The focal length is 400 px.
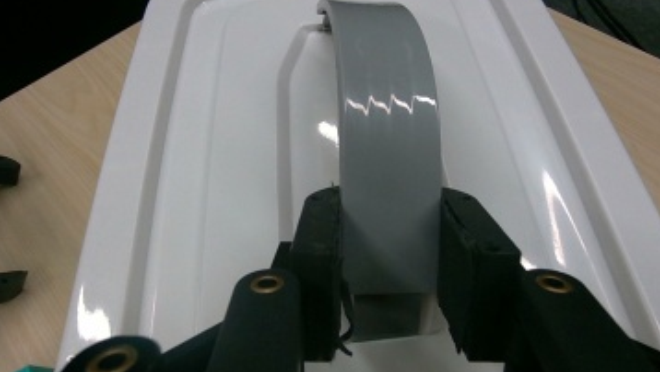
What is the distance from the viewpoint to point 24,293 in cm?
26.6

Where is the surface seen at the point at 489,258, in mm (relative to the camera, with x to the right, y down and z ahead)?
(28, 13, 67)

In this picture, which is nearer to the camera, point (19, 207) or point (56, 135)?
point (19, 207)

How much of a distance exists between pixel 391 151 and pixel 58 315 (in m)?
0.262

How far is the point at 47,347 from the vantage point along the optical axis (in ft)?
0.806

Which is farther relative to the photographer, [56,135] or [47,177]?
[56,135]

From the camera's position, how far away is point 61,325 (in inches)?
9.91

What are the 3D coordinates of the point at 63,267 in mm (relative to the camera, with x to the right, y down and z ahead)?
(-175, 54, 272)

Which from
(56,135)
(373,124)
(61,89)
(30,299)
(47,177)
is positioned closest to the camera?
(373,124)

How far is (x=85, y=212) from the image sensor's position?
0.961 feet

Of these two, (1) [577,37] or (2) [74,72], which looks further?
(2) [74,72]

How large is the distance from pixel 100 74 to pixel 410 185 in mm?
368

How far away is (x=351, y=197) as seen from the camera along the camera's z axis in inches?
3.53

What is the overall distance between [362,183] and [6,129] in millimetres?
378

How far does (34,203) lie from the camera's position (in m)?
0.304

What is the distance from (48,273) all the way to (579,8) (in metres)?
1.522

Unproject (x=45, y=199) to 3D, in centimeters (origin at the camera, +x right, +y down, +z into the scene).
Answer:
(-20.8, 1.0, 30.4)

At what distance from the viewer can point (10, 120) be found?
35.1cm

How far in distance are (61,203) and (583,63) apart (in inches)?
16.51

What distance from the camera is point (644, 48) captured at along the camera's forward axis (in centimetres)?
113.4

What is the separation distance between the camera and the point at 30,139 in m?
0.338

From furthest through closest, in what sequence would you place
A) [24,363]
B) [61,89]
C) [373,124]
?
[61,89] > [24,363] > [373,124]
